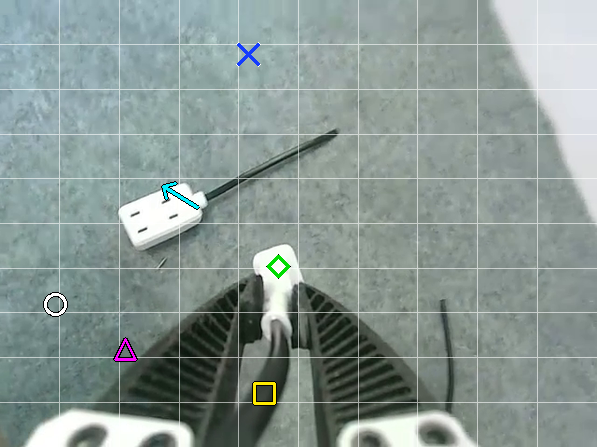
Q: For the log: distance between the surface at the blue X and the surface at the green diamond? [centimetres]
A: It's about 26.7 centimetres.
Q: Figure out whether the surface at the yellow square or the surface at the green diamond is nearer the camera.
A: I'd say the surface at the yellow square.
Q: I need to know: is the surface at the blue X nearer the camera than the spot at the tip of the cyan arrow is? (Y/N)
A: N.
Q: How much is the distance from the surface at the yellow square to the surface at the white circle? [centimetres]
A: The distance is about 23.2 centimetres.
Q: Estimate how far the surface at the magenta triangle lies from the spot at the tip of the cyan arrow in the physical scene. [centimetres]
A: Best guess: 11.6 centimetres.
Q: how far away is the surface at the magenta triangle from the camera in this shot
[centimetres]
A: 27.6 centimetres, roughly.
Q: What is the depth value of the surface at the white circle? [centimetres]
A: That's 27.2 centimetres.
